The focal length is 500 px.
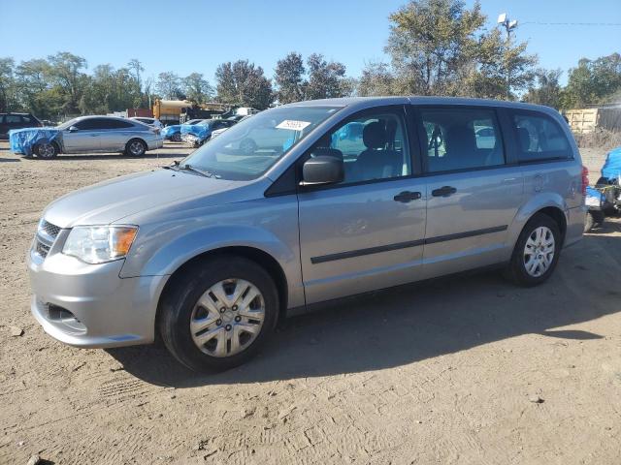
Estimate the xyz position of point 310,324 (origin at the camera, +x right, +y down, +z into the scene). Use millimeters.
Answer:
(4, 741, 4066)

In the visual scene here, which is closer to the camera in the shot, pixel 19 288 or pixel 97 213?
pixel 97 213

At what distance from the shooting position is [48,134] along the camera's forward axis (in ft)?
56.3

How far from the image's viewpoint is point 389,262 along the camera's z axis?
389 centimetres

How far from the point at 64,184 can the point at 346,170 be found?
9.78 metres

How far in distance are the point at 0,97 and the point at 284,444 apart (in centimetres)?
7532

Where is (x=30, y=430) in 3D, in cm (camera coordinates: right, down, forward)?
(-149, 106, 268)

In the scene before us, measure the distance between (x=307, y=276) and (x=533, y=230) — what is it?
2.49m

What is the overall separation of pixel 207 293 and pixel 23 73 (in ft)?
292

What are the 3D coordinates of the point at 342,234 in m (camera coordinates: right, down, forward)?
(0.22, 0.02, 3.57)

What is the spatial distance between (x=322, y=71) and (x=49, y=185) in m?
51.2

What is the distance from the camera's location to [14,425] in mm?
2723

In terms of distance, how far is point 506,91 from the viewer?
2989 cm

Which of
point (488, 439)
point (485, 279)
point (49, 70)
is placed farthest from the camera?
point (49, 70)

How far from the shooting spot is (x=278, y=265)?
11.1ft

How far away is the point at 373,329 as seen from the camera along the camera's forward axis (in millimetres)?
3945

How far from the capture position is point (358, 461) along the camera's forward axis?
2477 millimetres

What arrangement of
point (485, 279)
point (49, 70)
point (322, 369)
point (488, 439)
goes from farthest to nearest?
point (49, 70)
point (485, 279)
point (322, 369)
point (488, 439)

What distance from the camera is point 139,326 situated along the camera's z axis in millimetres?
3002

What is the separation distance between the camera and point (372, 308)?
436 cm

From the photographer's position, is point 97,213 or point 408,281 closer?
point 97,213

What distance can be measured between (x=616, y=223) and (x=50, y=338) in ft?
26.1
